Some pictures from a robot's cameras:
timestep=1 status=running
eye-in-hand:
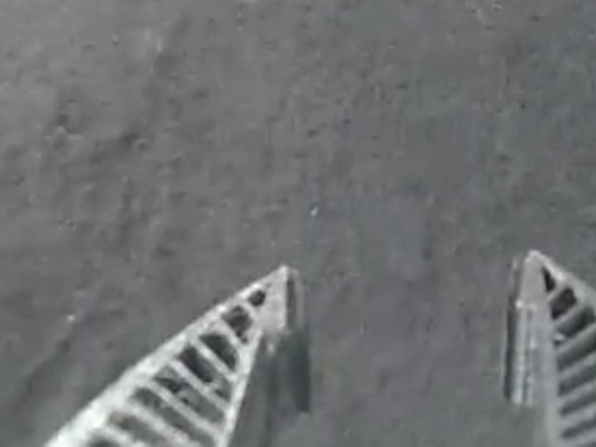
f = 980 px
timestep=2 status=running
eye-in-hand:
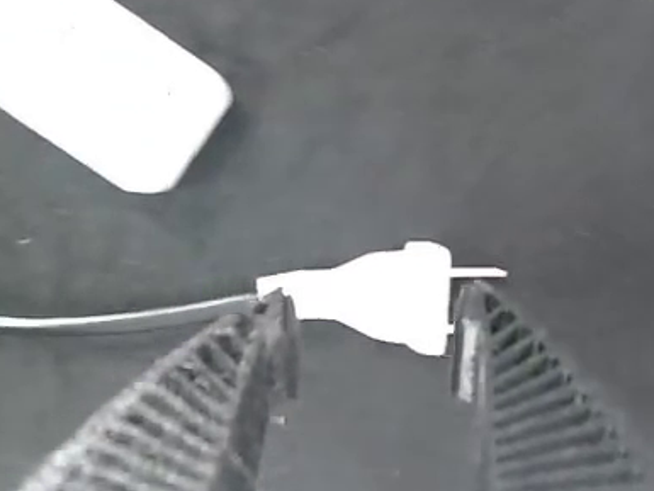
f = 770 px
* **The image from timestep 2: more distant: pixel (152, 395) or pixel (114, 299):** pixel (114, 299)
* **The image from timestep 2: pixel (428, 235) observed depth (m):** 0.175
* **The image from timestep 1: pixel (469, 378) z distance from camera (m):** 0.203
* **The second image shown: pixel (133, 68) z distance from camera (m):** 0.158
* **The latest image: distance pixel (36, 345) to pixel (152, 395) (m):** 0.084
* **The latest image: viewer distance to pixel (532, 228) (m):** 0.175
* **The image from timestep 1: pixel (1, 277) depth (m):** 0.234
